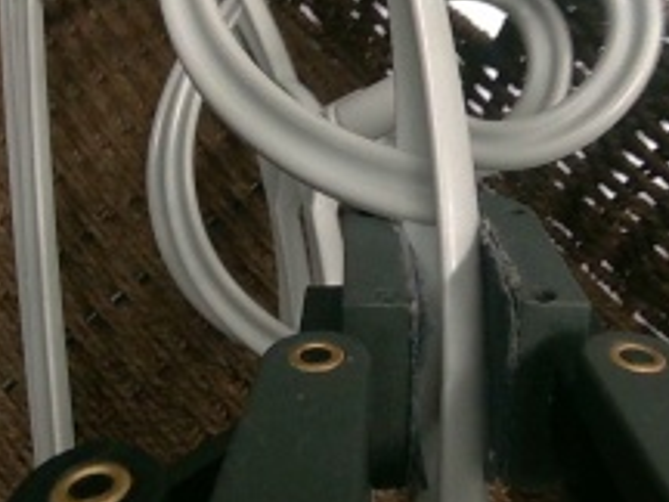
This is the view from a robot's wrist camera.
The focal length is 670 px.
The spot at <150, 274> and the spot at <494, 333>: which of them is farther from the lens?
spot at <150, 274>
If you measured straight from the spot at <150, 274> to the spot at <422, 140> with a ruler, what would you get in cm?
16.0
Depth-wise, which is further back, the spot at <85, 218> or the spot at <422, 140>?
spot at <85, 218>
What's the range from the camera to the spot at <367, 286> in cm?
8.4
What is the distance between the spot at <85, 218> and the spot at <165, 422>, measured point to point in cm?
7.9
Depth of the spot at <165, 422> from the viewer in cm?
22.4
